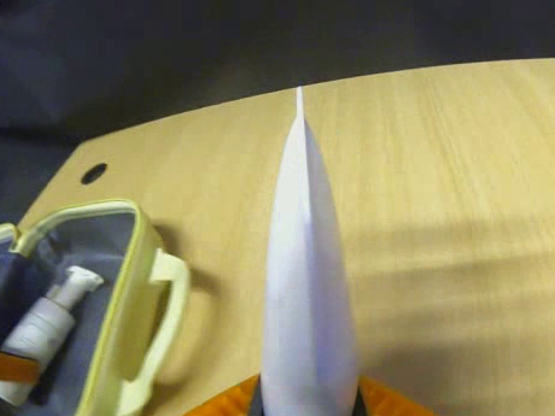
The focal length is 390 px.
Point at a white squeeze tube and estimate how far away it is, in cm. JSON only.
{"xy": [311, 339], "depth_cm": 10.7}
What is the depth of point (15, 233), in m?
0.392
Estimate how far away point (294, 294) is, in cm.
11.0
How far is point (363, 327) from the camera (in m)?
0.276
